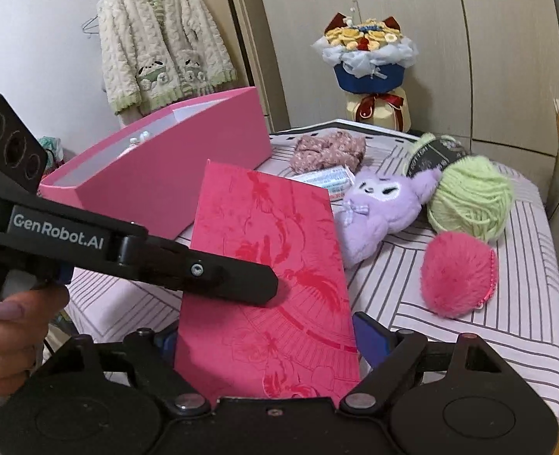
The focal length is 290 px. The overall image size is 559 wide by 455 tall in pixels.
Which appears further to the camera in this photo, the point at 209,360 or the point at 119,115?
the point at 119,115

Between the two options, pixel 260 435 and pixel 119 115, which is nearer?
pixel 260 435

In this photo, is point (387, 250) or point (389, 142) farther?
point (389, 142)

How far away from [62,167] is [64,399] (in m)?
0.423

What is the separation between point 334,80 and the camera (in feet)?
3.131

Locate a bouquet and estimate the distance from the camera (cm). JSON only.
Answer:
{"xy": [371, 68], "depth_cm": 63.6}

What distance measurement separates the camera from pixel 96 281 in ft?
0.898

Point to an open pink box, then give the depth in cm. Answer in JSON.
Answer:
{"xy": [169, 165], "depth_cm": 28.6}

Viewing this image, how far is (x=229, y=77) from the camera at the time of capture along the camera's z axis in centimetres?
114.3

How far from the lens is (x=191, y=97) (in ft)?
3.646

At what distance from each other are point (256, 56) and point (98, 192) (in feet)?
3.924

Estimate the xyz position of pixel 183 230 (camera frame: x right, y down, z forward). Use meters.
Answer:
(-0.110, 0.002, 0.318)

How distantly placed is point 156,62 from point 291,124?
2.034 ft

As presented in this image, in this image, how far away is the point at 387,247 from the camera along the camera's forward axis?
236 millimetres

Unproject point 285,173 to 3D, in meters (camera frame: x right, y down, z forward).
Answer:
(0.009, -0.075, 0.394)

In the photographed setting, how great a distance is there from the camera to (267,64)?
121.0 cm

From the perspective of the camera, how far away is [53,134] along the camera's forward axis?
116.5 cm

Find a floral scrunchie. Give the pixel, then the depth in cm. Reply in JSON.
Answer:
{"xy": [328, 148], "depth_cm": 36.5}

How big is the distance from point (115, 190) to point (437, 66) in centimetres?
96.9

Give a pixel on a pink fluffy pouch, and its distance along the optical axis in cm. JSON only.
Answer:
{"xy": [456, 274], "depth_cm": 15.6}

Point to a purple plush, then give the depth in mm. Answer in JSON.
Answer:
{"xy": [383, 212], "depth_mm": 220}

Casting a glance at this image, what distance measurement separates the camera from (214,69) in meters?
1.107

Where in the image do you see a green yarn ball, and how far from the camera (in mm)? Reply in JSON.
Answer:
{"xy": [472, 196], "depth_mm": 182}
